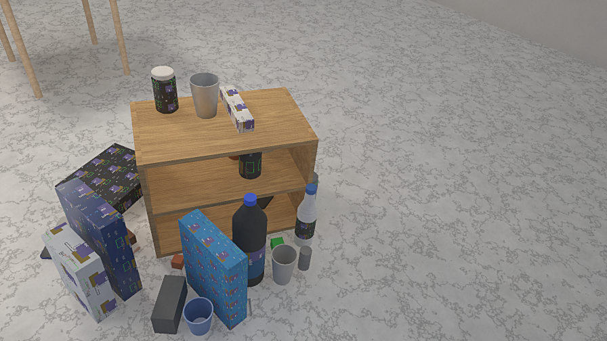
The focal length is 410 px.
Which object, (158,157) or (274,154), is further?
(274,154)

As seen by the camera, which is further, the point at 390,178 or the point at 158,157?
the point at 390,178

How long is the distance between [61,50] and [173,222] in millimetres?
1353

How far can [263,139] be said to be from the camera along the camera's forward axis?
107.8cm

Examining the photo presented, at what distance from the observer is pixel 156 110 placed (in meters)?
1.129

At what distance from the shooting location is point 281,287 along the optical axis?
1156mm

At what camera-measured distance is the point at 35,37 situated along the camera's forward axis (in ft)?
6.977

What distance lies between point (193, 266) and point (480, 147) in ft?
4.342

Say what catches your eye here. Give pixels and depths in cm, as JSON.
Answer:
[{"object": "cup", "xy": [198, 314], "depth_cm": 105.3}, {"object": "cylinder", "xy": [304, 258], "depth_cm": 116.3}, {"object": "box", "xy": [80, 271], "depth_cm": 89.3}, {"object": "bottle", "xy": [251, 237], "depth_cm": 100.4}]

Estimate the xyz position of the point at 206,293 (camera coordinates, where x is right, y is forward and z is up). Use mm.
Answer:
(-250, 1055, -318)

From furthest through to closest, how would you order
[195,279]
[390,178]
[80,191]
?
[390,178]
[195,279]
[80,191]

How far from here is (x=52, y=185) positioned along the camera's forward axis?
135.9 cm

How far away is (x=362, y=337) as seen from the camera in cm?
106.6

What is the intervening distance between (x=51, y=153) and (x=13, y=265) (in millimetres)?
488

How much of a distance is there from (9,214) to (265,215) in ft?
2.737

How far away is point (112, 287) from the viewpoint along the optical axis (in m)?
1.084

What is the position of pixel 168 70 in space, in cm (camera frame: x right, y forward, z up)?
(-35.1, 106.8, 26.2)

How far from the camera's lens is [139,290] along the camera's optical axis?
1.102 m
